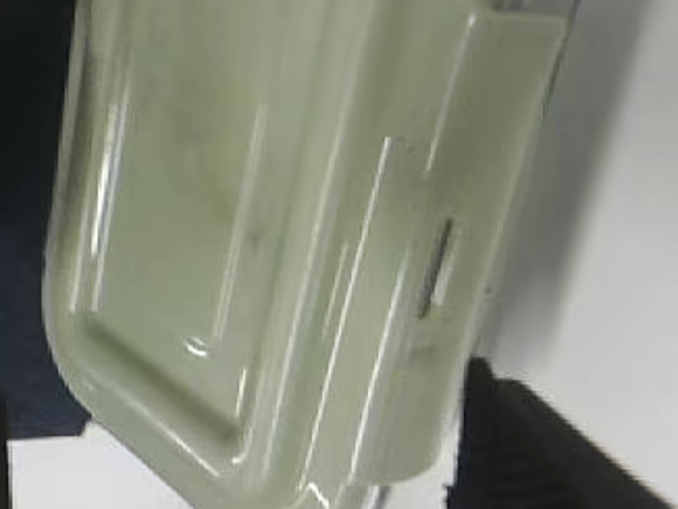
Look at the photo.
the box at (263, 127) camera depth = 18.2 cm
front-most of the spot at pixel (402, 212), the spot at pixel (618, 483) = The spot at pixel (618, 483)
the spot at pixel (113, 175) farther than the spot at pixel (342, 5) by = 4.4 cm
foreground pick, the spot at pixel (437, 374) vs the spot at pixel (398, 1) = The spot at pixel (398, 1)
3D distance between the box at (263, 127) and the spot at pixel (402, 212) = 3.1 cm
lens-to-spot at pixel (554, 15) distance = 17.7 cm
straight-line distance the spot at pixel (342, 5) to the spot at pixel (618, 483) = 9.7 cm
